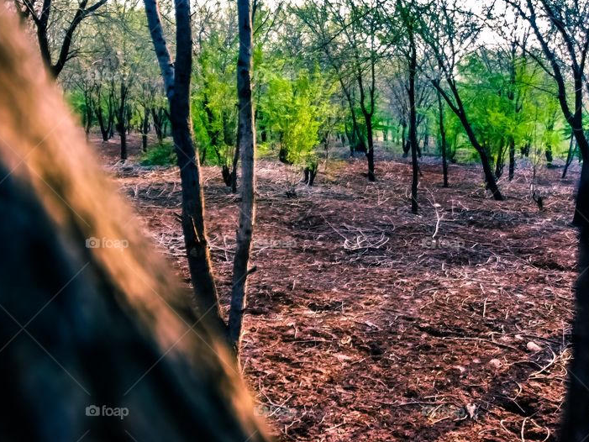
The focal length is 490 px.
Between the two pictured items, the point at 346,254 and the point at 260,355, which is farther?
the point at 346,254

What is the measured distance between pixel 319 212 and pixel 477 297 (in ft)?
21.2

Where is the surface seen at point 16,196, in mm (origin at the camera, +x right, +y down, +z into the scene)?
(-161, -14, 272)

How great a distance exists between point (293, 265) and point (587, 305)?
801 centimetres

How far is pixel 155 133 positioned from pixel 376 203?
44.3 m

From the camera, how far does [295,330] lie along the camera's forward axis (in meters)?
6.20

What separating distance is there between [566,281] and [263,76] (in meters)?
11.5

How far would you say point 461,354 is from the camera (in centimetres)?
565

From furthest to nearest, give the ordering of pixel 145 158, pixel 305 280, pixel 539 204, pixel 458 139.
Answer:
pixel 458 139
pixel 145 158
pixel 539 204
pixel 305 280

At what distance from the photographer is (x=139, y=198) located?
1482cm

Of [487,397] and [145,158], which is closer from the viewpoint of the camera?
[487,397]

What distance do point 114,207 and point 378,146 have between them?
5045cm

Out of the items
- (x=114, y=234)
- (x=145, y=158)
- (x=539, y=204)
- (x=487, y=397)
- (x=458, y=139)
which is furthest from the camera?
(x=458, y=139)

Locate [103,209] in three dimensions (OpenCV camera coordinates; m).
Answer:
(-0.15, -0.01, 0.36)

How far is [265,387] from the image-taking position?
193 inches

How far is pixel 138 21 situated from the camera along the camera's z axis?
25769mm

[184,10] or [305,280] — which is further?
[305,280]

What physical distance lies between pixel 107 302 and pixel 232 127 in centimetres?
1689

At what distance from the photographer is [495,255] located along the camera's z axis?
377 inches

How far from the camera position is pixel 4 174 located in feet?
0.88

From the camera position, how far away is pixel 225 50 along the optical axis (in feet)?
54.4

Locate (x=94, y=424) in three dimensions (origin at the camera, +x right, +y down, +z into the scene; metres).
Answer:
(-0.12, 0.12, 0.29)

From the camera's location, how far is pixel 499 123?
21966mm
